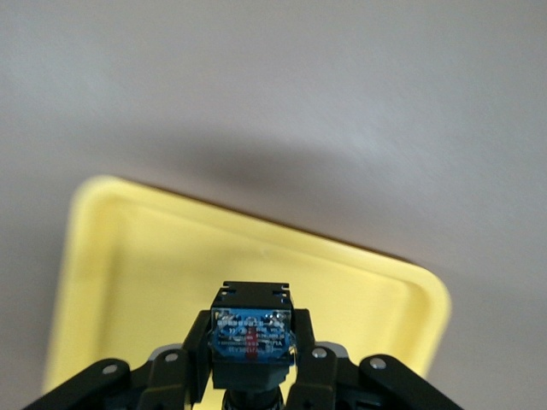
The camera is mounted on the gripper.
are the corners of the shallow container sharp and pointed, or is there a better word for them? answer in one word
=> rounded
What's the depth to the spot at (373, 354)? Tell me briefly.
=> 30.7 cm.
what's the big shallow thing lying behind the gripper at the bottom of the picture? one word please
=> tray
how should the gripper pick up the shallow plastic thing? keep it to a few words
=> grip it by the rim, keep it level
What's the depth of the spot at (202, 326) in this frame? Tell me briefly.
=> About 14.1 cm.
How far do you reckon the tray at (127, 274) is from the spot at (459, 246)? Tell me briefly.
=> About 30.7 cm.
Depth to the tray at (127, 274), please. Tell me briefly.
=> 32.3 cm, roughly.
